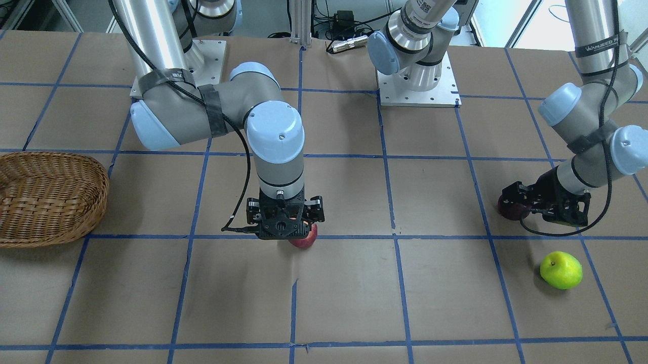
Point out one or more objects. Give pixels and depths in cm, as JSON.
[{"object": "aluminium frame post", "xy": [299, 10], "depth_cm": 109.0}]
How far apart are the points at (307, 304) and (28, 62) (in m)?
1.138
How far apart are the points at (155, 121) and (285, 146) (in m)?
0.194
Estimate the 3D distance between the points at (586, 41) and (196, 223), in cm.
90.3
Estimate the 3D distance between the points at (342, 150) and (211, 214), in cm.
38.7
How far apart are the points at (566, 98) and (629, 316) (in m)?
0.546
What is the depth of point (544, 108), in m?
0.657
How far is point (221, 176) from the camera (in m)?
0.930
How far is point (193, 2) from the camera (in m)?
0.897
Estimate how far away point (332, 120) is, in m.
1.040
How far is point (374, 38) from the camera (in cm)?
89.9
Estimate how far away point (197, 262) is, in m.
0.810
